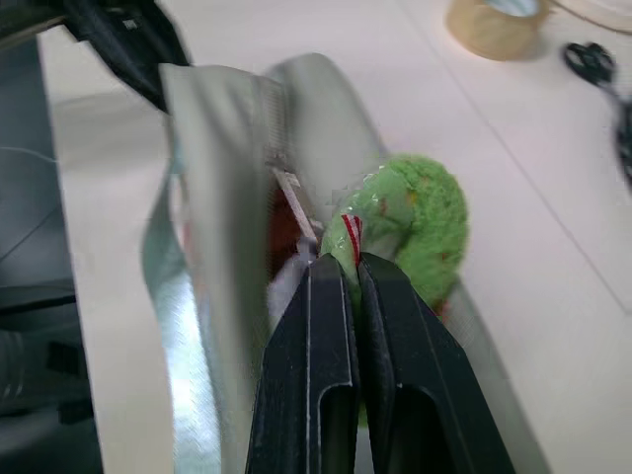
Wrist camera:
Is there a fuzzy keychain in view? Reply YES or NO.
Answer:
YES
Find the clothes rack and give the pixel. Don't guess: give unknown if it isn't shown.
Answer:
unknown
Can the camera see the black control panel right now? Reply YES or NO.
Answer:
NO
